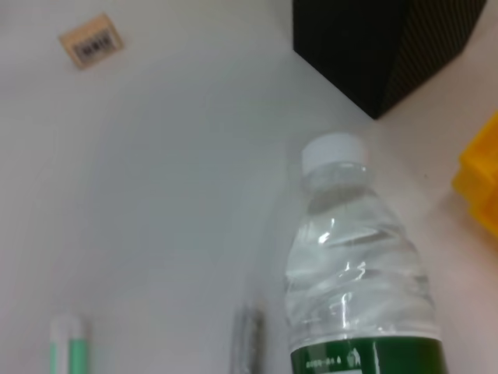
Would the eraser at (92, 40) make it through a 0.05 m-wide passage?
Yes.

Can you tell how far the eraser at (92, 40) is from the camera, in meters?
0.280

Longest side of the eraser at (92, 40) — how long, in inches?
1.3

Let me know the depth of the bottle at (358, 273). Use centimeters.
16.9

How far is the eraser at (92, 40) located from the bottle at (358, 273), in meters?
0.209

